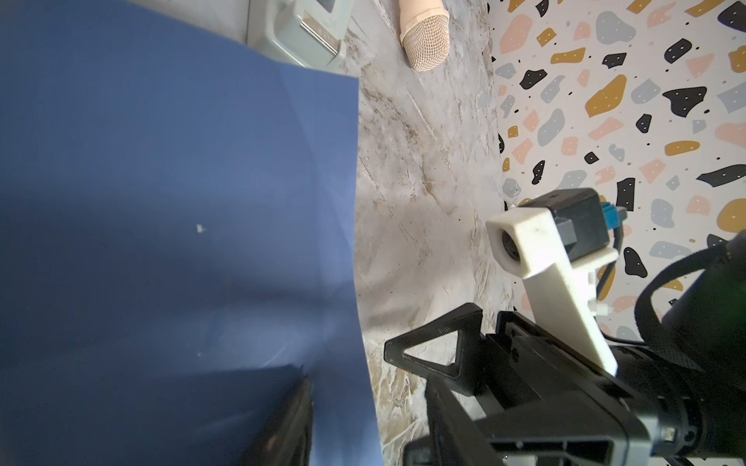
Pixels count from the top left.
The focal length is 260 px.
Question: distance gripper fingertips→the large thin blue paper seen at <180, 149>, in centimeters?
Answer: 9.2cm

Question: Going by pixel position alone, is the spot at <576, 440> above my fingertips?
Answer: no

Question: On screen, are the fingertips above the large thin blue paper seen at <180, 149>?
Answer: no

